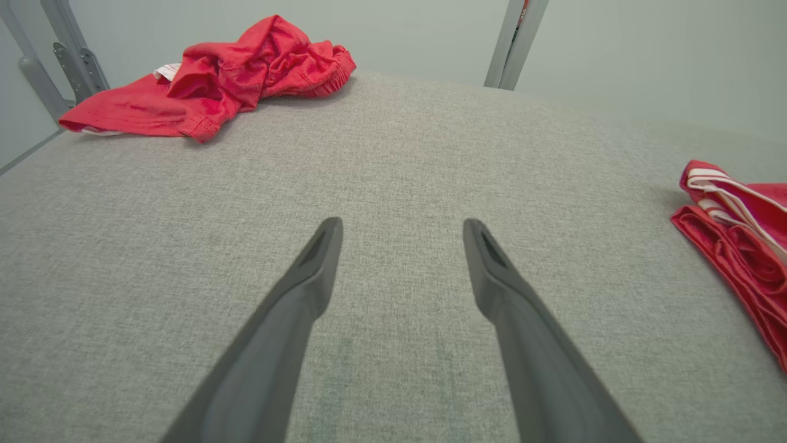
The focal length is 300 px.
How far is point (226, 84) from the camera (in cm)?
26.0
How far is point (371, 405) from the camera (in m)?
0.133
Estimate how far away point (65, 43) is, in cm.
65.5
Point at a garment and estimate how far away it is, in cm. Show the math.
Position in the image: (272, 65)
Edges: (94, 131), (331, 44)
Apparent size = sqrt((331 - 94)**2 + (131 - 44)**2) = 252 px
Physical size ~ 22.8 cm
Depth = focal length * physical size / apparent size = 300 * 22.8 / 252 = 27.1 cm
